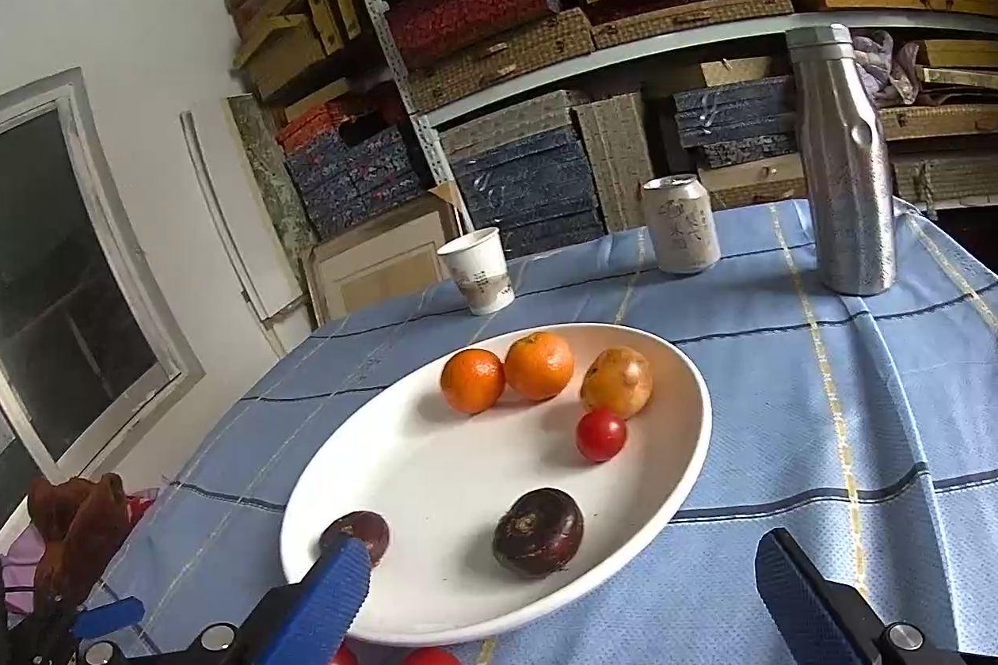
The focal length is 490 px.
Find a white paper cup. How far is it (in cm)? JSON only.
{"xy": [477, 271], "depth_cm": 50.6}
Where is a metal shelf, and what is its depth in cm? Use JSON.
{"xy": [642, 46], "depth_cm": 98.4}
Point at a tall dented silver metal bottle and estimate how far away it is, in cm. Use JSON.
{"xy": [845, 176], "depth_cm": 28.6}
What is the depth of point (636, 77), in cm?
116.8
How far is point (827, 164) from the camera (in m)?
0.291
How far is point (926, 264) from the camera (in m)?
0.318
